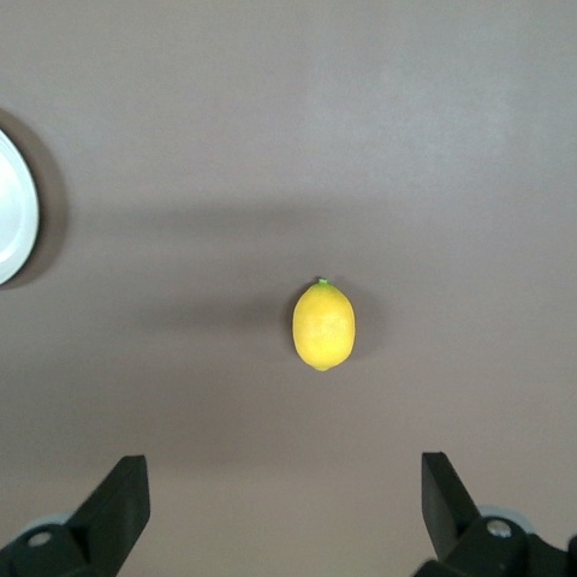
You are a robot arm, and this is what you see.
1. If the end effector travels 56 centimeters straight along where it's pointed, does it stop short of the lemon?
no
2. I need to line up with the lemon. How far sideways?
right 2.0 centimeters
